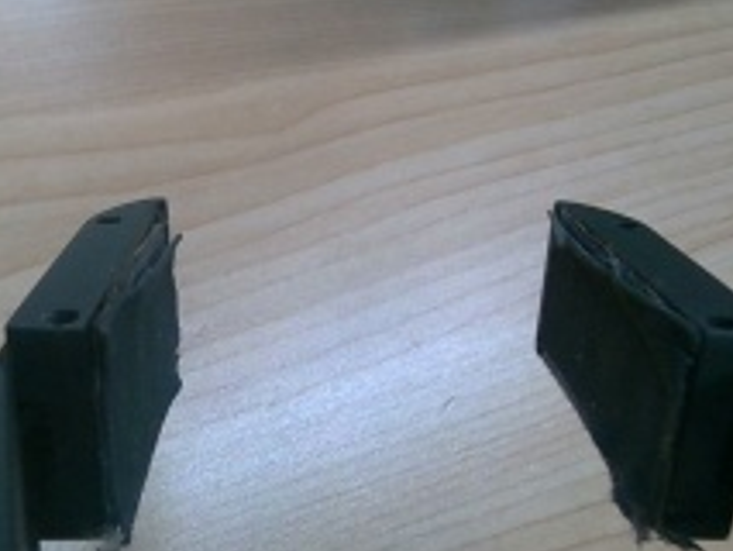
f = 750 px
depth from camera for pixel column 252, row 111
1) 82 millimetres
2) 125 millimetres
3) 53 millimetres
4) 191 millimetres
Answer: 4
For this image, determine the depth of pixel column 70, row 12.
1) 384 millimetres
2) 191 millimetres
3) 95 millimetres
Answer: 2
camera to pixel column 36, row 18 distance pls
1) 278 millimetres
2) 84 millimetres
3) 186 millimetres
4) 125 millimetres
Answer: 3
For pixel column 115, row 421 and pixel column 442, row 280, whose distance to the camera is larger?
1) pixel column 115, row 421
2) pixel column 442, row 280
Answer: 2
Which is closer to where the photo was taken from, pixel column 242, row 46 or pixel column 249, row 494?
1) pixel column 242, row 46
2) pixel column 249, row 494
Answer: 2
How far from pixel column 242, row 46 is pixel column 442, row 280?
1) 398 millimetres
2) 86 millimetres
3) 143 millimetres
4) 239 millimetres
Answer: 2
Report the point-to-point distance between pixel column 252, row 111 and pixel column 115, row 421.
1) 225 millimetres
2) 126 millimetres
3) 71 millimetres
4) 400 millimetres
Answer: 2
